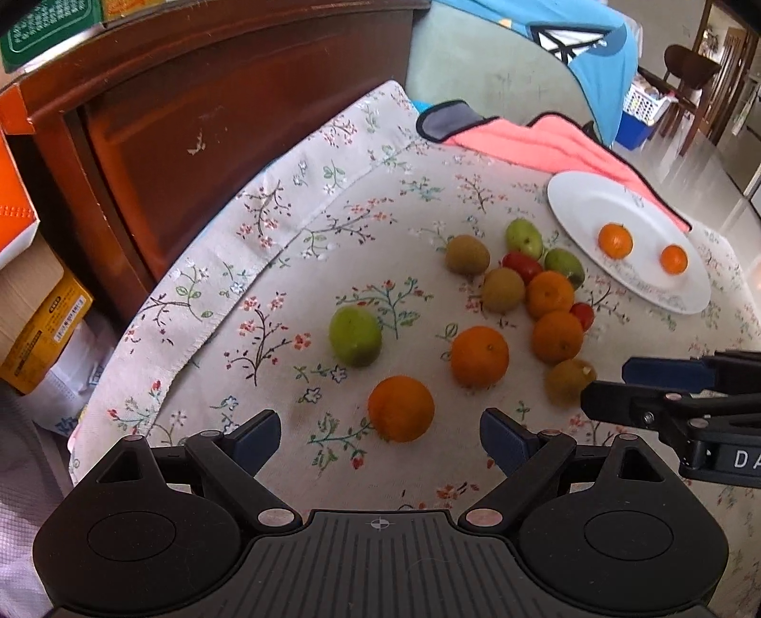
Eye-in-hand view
Prompt: Which way would you flick the orange @ column 479, row 357, left or right from the camera's view, to widen its gap to the green fruit @ column 355, row 337?
Response: right

Prompt: In the camera's image, would moving the green fruit @ column 355, row 337 straight to the left head it toward the orange @ column 479, row 357?
Response: no

Prompt: When the white plate @ column 585, row 202 is dragged toward the photo's centre, which side of it leads, left or right?
Response: left

